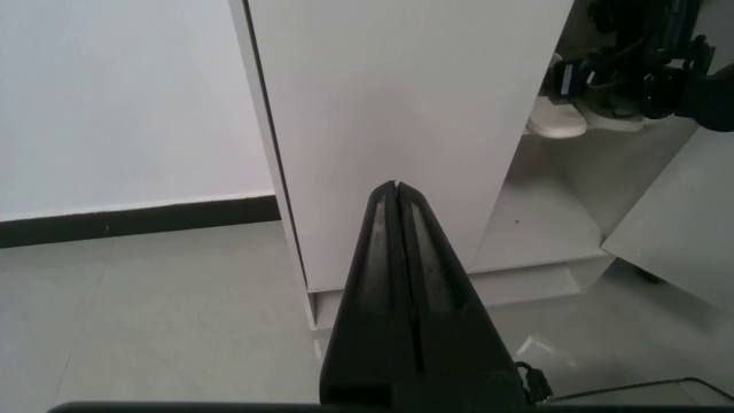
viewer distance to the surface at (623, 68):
29.7 cm
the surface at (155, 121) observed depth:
46.9 cm
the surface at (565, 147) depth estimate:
53.1 cm
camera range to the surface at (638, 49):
27.9 cm
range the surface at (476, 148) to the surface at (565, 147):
31.7 cm
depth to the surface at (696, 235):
36.4 cm
